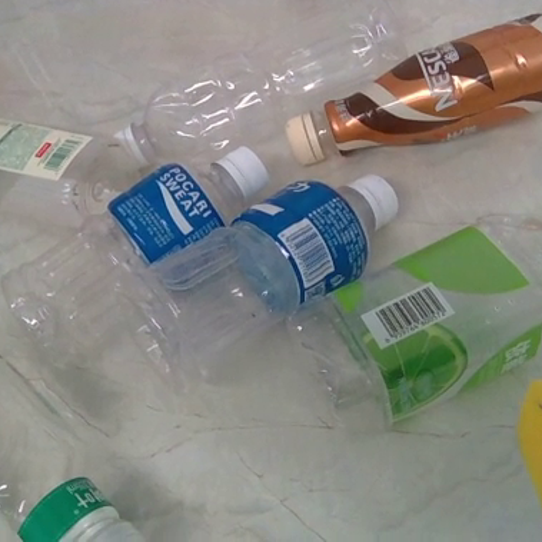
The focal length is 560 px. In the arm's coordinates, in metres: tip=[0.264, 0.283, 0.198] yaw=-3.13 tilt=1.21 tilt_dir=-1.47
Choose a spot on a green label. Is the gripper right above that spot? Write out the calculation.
Green label: at (449, 321)
Spot straight below the gripper: below the image
Error right in the image: about 0.057 m
Error up in the image: about 0.080 m
Image right, in the arm's axes = (cos(yaw), sin(yaw)) = (cos(-3.13), sin(-3.13)) = (-1.000, -0.012)
Image up, in the arm's axes = (-sin(yaw), cos(yaw)) = (0.012, -1.000)
Move = error right * image right + error up * image up = 0.057 * (-1.000, -0.012) + 0.080 * (0.012, -1.000) = (-0.056, -0.081) m
New position = tip + move = (0.264, 0.283) + (-0.056, -0.081) = (0.208, 0.202) m
Distance to move = sqrt((-0.056)^2 + (-0.081)^2) = 0.098 m
Lined up (within 0.02 m)? 0.098 >= 0.02, so no
